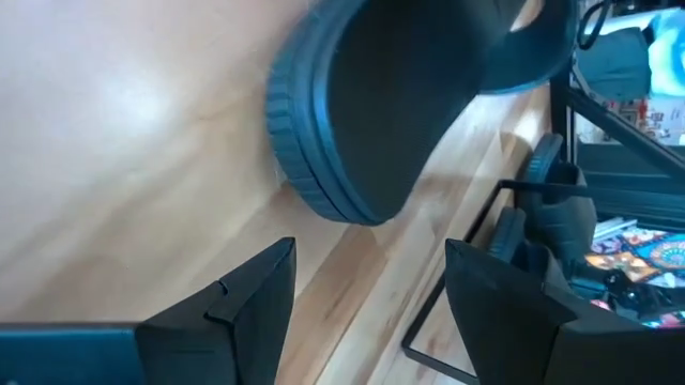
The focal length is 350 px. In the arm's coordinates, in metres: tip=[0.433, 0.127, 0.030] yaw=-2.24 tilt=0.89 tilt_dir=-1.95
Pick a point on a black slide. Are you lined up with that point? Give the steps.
Black slide: pixel (375, 81)
Going straight down, the gripper lands at: (288, 235)
Gap right in the image: about 0.020 m
Gap up in the image: about 0.059 m
Image right, in the arm's axes = (cos(yaw), sin(yaw)) = (cos(-2.24), sin(-2.24)) = (-0.620, -0.784)
Image up, in the arm's axes = (-sin(yaw), cos(yaw)) = (0.784, -0.620)
Move = gap right * image right + gap up * image up = 0.020 * (-0.620, -0.784) + 0.059 * (0.784, -0.620) = (0.034, -0.052) m
Goal = tip + move = (0.433, 0.127) + (0.034, -0.052) = (0.467, 0.075) m
Length of the move = sqrt(0.034^2 + (-0.052)^2) = 0.062 m
Lined up (within 0.02 m)? 0.062 >= 0.02, so no
